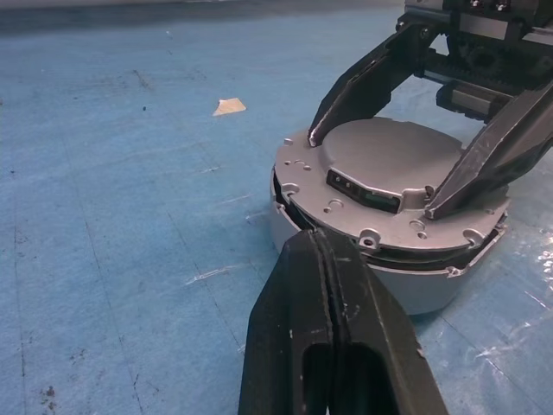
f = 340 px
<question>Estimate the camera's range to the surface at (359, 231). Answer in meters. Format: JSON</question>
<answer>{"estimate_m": 0.110}</answer>
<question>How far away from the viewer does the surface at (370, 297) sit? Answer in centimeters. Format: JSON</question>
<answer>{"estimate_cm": 6.9}</answer>
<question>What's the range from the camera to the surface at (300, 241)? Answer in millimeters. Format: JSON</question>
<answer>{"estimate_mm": 89}</answer>
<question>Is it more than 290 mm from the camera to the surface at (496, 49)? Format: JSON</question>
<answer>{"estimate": false}</answer>
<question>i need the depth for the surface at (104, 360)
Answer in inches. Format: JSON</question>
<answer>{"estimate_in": 4.7}</answer>
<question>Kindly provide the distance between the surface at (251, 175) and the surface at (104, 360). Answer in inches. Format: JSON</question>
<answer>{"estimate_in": 4.9}</answer>
